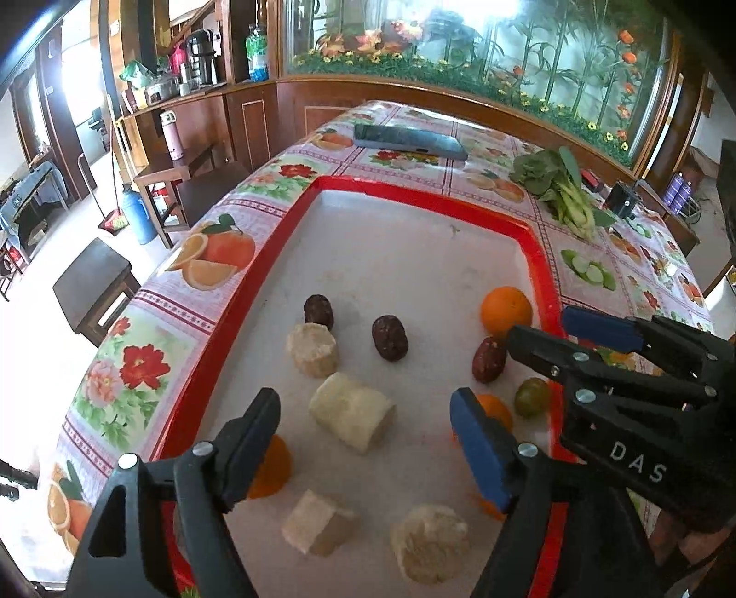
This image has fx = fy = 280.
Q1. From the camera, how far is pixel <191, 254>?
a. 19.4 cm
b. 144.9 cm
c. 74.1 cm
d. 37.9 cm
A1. a. 19.4 cm

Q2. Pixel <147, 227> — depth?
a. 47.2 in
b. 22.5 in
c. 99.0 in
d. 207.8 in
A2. a. 47.2 in

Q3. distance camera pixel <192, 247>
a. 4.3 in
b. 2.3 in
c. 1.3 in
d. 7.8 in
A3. d. 7.8 in

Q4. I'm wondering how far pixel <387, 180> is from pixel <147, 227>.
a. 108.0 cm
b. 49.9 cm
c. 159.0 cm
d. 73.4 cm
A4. c. 159.0 cm

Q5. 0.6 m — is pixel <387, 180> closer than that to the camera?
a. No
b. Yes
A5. b. Yes

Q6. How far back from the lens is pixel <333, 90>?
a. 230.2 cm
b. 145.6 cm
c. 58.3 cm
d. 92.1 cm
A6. d. 92.1 cm

